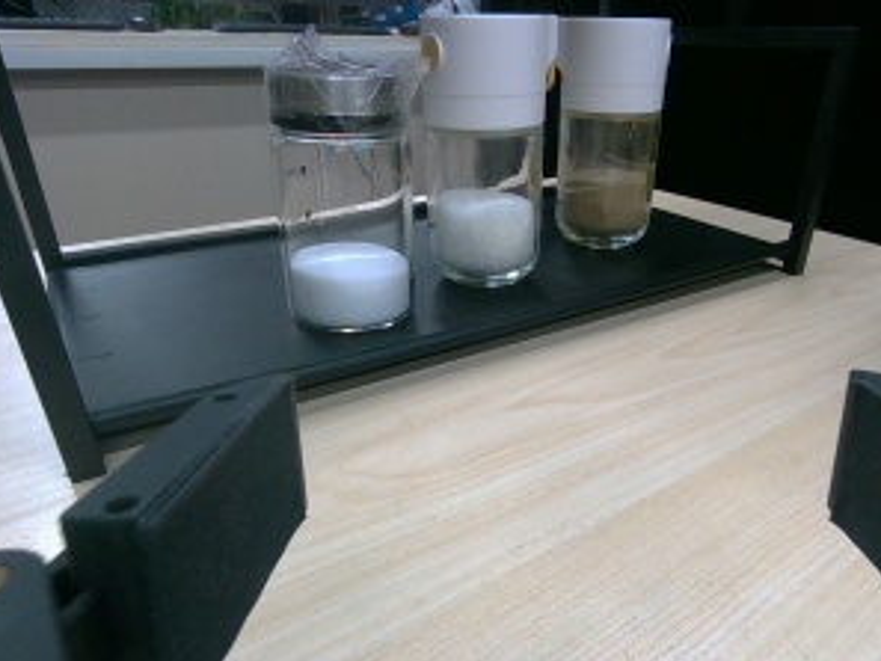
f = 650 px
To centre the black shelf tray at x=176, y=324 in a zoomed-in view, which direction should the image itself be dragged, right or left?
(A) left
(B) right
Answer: B
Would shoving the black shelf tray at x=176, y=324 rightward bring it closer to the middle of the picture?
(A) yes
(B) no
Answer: A
